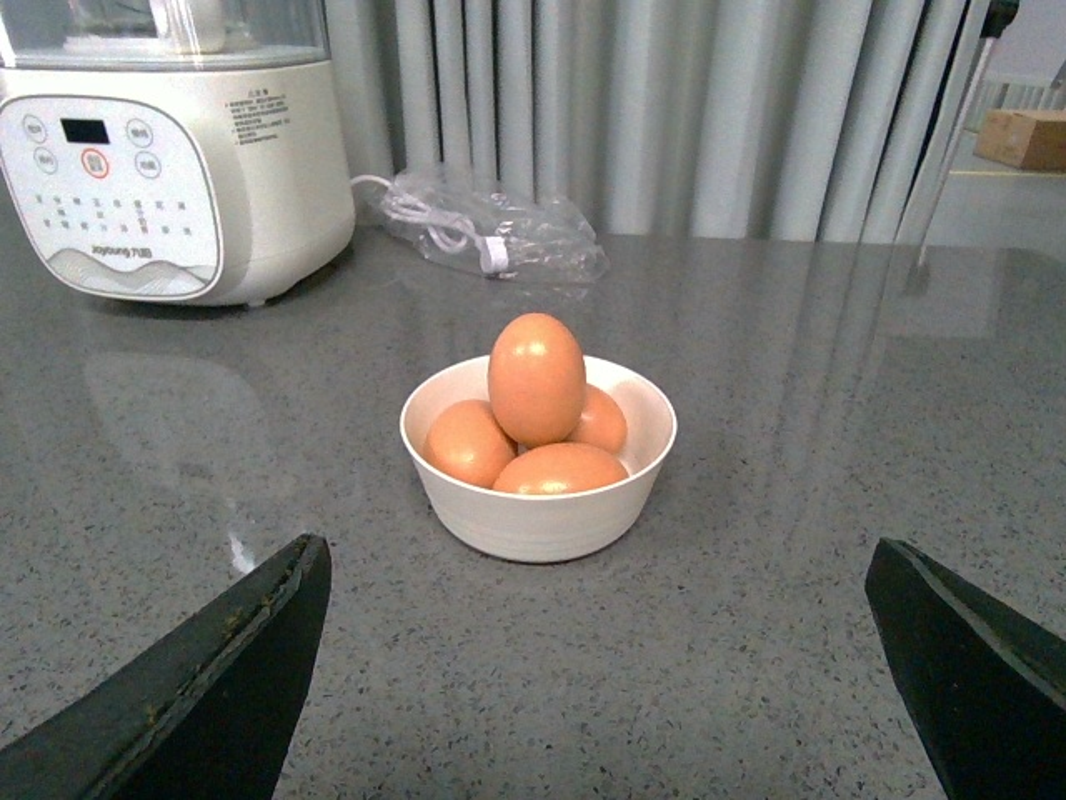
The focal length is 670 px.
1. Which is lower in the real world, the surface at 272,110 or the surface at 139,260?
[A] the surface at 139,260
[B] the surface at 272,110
A
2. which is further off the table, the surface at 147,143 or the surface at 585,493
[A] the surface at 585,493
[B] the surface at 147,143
B
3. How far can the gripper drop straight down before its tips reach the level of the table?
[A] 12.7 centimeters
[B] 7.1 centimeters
A
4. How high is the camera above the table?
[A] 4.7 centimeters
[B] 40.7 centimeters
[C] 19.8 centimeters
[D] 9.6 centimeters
C
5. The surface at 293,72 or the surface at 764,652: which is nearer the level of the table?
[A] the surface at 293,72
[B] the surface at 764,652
B
